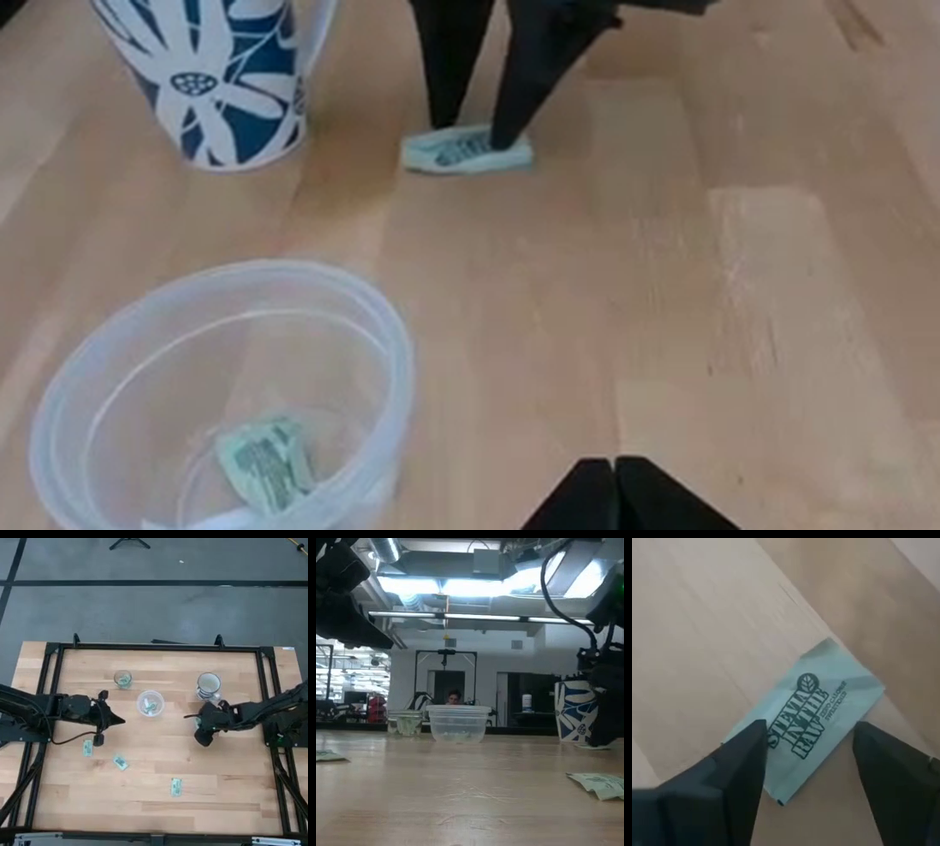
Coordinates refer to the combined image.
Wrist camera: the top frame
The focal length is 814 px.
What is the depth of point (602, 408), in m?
0.273
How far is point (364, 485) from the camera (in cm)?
20.8
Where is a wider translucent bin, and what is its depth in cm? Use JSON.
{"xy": [106, 397], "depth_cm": 24.5}
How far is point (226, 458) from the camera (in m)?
0.268
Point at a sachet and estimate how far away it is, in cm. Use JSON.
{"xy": [464, 152], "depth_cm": 38.4}
